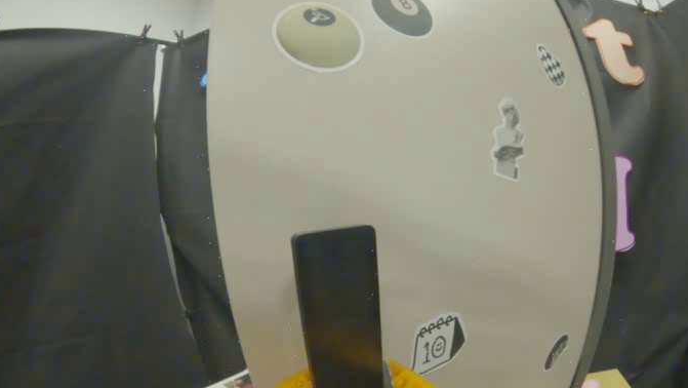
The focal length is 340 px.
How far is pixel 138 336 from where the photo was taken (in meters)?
0.884

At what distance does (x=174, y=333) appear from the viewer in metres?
0.995

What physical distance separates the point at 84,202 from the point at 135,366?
65.2 cm

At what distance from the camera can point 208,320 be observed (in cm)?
105.9

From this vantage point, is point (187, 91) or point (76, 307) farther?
point (187, 91)

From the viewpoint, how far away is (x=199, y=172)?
3.559 feet

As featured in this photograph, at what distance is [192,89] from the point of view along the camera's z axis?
1.119 meters

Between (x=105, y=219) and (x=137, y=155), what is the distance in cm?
27.7

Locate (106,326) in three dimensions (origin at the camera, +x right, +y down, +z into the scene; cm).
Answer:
(-78.1, 44.9, 80.5)

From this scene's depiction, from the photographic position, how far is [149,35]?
1065 millimetres

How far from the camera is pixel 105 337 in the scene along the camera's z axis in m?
0.790

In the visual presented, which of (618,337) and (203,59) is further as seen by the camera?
(203,59)

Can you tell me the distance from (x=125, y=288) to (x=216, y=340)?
399 millimetres

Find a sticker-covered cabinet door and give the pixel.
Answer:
[402,160]

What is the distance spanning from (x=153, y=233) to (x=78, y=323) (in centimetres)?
45.0

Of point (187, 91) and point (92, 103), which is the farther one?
point (187, 91)

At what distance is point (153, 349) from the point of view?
0.909 meters

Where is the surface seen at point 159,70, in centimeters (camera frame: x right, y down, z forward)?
(-74.7, -61.8, 115.3)
